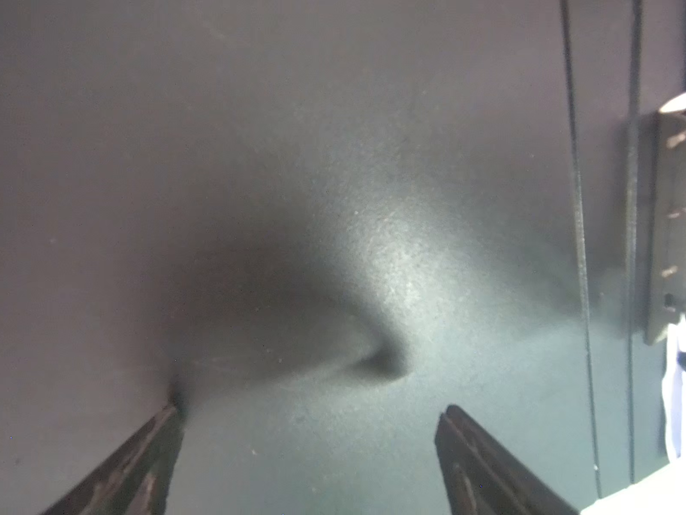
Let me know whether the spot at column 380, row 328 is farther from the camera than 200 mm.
no
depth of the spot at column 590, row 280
Looks like 117 mm.
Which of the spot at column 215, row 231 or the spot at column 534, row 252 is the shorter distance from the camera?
The spot at column 215, row 231 is closer.
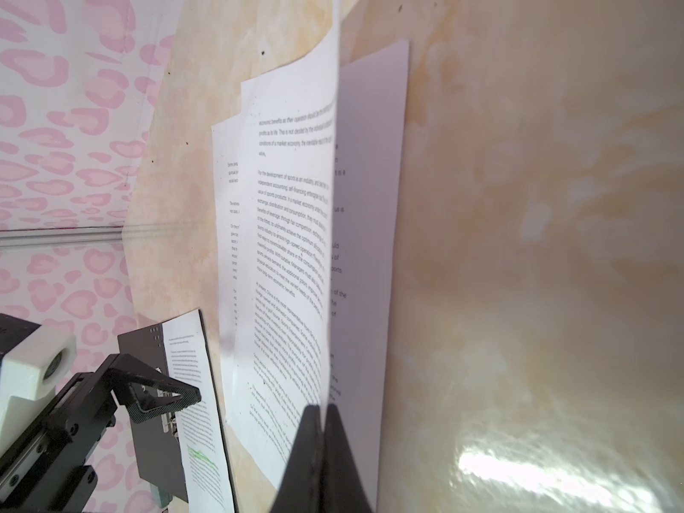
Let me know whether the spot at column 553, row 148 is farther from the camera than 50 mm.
yes
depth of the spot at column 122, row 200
Looks like 662 mm.
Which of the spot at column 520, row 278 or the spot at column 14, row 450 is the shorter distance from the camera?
The spot at column 520, row 278 is closer.
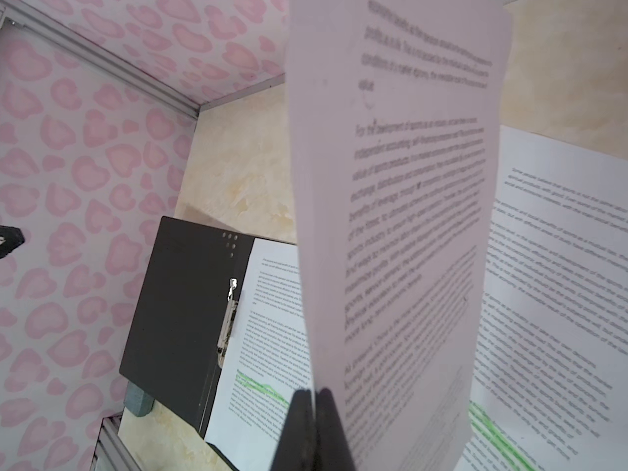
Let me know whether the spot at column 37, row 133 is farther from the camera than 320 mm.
yes
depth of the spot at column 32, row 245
Looks like 663 mm.
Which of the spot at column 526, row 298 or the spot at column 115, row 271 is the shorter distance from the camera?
The spot at column 526, row 298 is closer.
